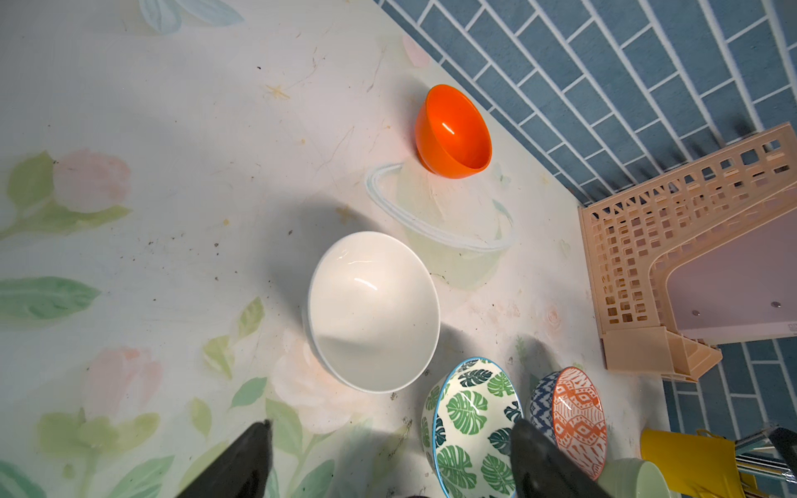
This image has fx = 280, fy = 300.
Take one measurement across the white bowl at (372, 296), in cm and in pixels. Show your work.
True size ≈ 11.5 cm
Edges: (307, 312), (439, 312)
Size in pixels = 439 - 307 = 132 px
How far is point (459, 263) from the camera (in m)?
0.372
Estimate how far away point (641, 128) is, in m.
0.513
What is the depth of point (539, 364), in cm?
41.4
